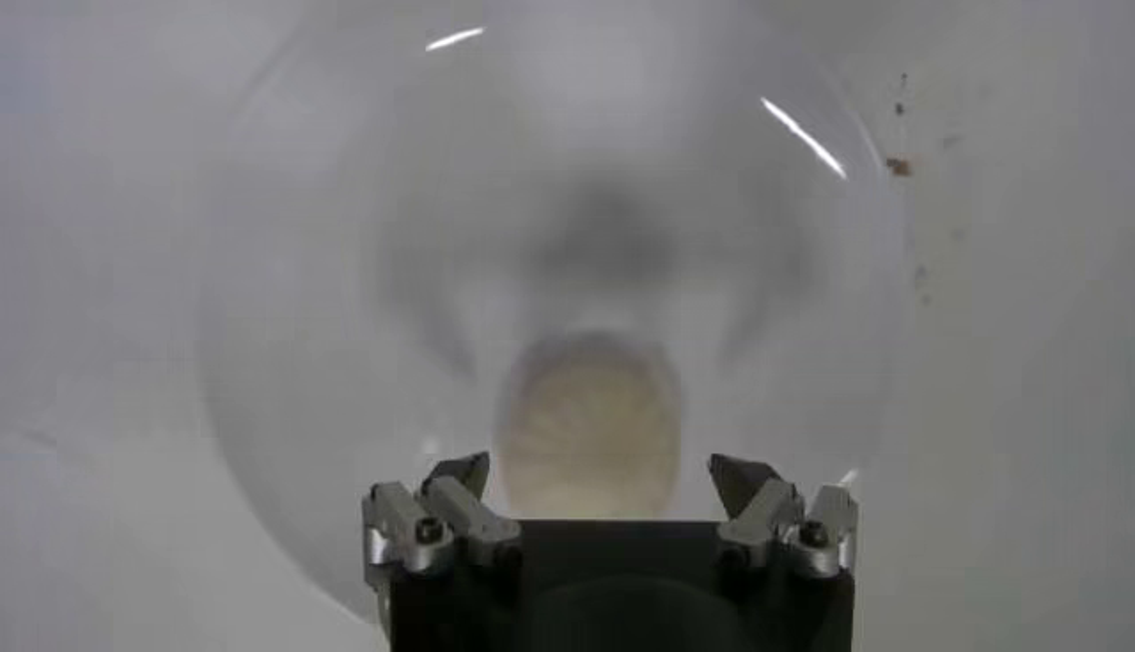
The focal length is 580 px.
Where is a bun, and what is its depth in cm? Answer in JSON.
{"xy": [591, 426], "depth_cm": 27.2}
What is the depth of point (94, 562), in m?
0.254
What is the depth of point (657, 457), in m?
0.276
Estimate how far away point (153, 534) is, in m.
0.256
